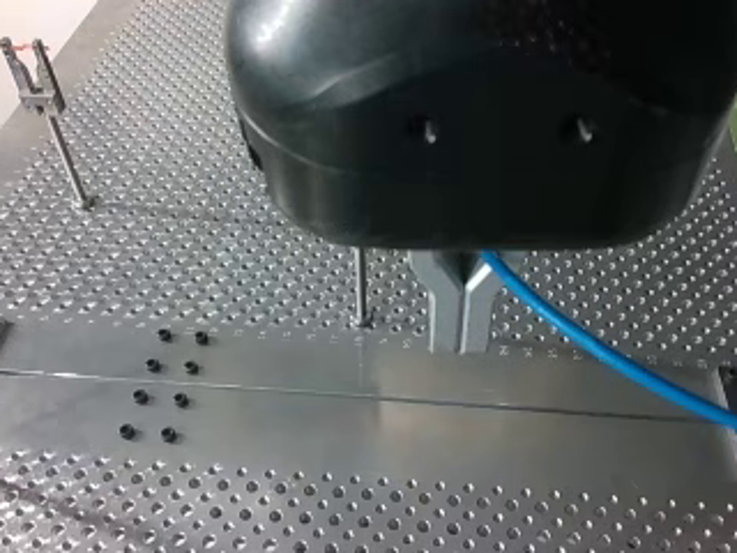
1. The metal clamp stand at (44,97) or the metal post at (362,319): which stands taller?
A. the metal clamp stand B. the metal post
A
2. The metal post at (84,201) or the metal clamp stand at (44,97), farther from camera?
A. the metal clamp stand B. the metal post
B
